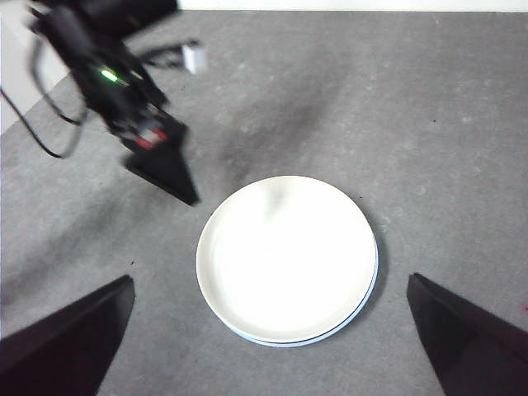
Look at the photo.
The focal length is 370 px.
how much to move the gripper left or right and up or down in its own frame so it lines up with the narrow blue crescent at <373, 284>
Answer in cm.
right 10.6 cm and down 15.2 cm
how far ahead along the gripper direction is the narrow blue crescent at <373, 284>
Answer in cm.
roughly 22.3 cm
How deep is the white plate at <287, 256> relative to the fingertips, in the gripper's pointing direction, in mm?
roughly 284 mm
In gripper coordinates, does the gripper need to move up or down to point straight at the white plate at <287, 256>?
down
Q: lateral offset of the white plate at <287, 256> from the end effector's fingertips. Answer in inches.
right 0.8 in
